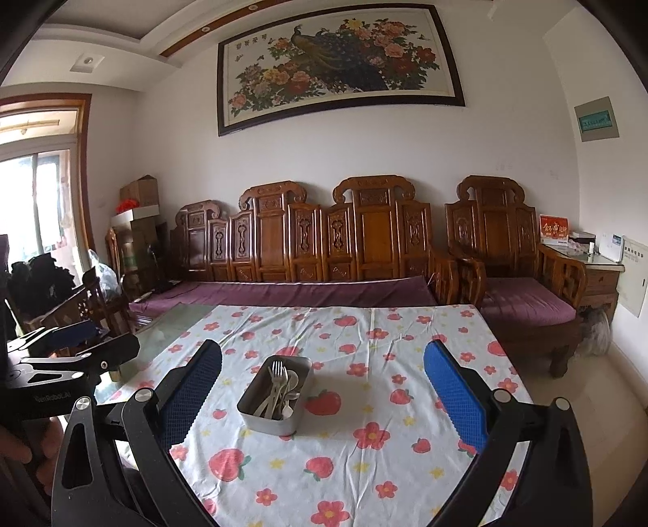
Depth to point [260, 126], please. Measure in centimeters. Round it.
roughly 156 cm
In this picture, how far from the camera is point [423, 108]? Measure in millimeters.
roughly 1274 mm
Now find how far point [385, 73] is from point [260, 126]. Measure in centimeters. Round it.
roughly 97 cm
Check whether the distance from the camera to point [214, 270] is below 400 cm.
yep
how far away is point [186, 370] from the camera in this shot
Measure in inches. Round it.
roughly 3 in
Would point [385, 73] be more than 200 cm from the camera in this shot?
nope
